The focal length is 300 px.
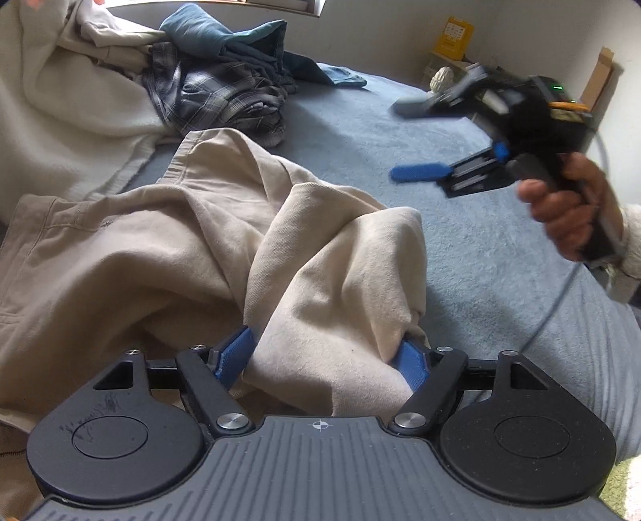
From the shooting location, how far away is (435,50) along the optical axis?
1375 mm

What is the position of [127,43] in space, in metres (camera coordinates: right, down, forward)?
(-0.280, -0.319, 0.274)

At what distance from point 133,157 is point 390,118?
50.9cm

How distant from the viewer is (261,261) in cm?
15.4

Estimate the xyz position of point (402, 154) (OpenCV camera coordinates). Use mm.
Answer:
(135, -182, 467)

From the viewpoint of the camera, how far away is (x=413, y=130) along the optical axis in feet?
1.89

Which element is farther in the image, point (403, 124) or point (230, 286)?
point (403, 124)

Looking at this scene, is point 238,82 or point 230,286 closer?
point 230,286

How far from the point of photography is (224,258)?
0.528ft

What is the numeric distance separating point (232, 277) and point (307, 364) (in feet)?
0.22

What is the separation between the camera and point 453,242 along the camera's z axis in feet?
1.13

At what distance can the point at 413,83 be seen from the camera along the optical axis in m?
1.60

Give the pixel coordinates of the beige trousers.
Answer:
(167, 240)

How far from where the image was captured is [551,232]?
0.20 meters

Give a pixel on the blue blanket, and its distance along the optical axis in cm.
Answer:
(460,248), 34.3 cm

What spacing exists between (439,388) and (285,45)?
164.6cm

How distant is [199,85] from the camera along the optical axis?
0.32 metres

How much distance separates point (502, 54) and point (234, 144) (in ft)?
6.96

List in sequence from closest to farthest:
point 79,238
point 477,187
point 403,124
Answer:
1. point 79,238
2. point 477,187
3. point 403,124

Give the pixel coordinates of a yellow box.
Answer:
(456, 37)
